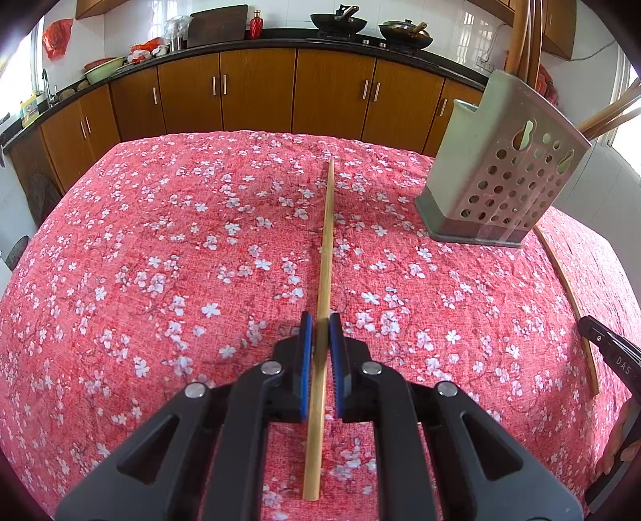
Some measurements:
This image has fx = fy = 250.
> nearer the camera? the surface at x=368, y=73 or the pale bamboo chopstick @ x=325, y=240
Closer: the pale bamboo chopstick @ x=325, y=240
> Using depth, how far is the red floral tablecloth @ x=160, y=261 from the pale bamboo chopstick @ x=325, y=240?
roughly 11.6 cm
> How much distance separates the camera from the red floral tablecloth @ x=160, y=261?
14.5 cm.
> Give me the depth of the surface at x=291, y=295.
Roughly 14.2 cm.
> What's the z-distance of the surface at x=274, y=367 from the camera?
Depth: 7.5 cm.
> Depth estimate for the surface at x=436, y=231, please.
Looks like 18.7 cm.
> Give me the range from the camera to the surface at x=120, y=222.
16.3 cm, roughly.
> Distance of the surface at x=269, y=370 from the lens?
It's roughly 7.4 cm from the lens.
